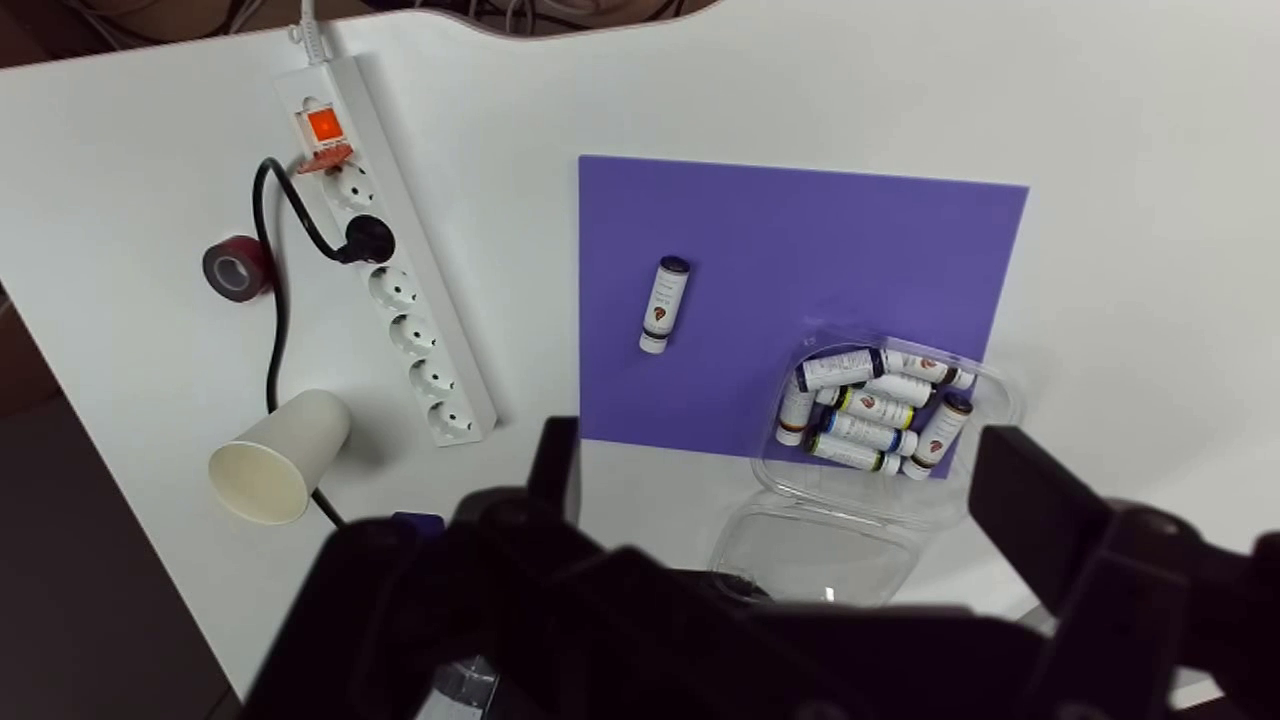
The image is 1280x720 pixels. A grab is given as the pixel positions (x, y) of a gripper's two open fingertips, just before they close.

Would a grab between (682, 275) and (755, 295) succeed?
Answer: No

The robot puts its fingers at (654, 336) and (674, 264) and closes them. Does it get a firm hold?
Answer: No

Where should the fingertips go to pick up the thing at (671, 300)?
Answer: [[638, 294], [689, 309]]

